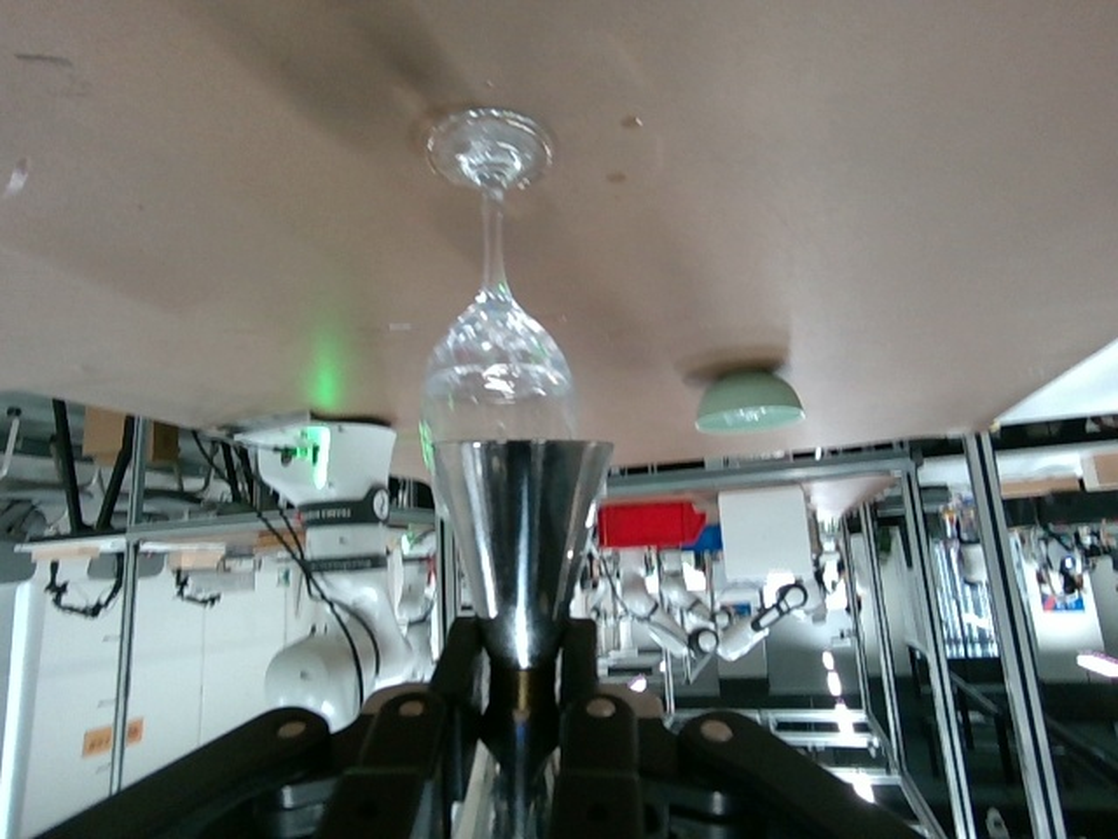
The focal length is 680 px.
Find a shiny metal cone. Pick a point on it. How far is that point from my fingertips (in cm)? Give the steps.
Where the fingertips would meet: at (521, 683), depth ≈ 16.4 cm
Shiny metal cone: at (517, 497), depth ≈ 13.3 cm
Forward = object depth − fingertip depth = 13.3 − 16.4 = -3.1 cm
Right of the fingertips ≈ 0.1 cm
Down from the fingertips ≈ -4.8 cm
Total distance = √(forward² + right² + down²) = √((-3.1)² + 0.1² + (-4.8)²) = 5.7 cm
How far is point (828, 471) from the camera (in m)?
2.071
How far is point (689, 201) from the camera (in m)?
0.432
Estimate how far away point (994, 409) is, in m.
1.186
